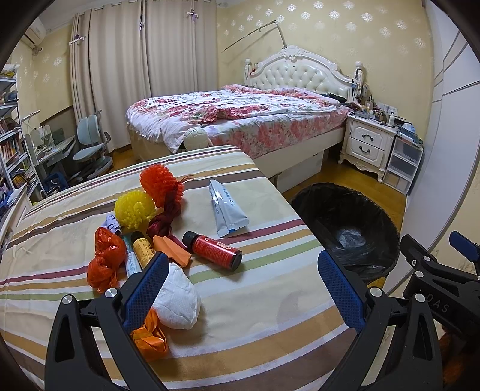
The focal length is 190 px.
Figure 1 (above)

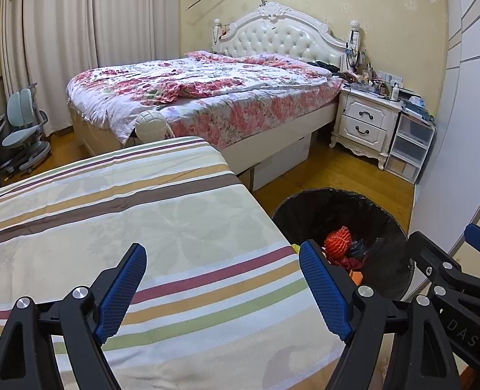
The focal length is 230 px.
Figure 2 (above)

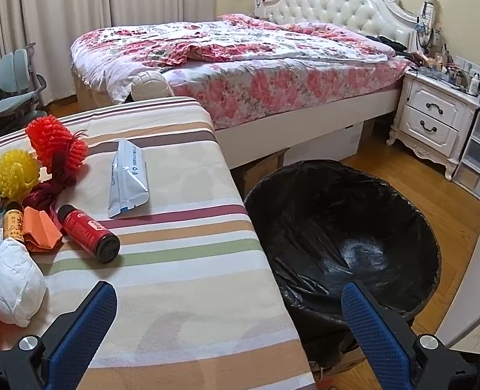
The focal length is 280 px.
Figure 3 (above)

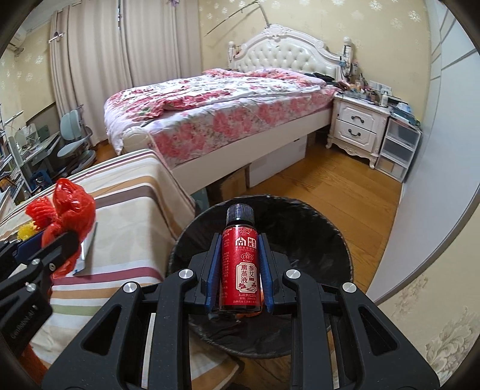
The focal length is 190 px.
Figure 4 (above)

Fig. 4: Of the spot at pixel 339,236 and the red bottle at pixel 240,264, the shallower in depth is the red bottle at pixel 240,264.
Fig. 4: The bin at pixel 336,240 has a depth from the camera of twenty-six centimetres.
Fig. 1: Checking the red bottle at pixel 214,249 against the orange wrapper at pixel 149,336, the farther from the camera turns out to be the red bottle.
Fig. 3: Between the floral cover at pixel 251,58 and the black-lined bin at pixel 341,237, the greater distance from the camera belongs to the floral cover.
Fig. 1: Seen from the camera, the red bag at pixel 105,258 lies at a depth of sixteen centimetres.
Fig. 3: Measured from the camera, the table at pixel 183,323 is sixteen centimetres away.
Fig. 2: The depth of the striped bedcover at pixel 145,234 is twenty-three centimetres.
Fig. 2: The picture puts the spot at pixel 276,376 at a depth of thirteen centimetres.
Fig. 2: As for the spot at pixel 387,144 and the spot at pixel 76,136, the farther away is the spot at pixel 76,136.
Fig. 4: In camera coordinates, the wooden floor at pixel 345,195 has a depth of one hundred thirteen centimetres.
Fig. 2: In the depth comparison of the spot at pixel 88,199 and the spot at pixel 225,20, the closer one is the spot at pixel 88,199.
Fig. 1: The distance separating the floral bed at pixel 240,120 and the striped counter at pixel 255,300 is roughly seventy-nine centimetres.
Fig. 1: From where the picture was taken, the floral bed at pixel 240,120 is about seventy-nine centimetres away.
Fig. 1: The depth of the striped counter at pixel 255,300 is sixteen centimetres.
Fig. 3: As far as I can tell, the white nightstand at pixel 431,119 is one hundred thirty-eight centimetres from the camera.
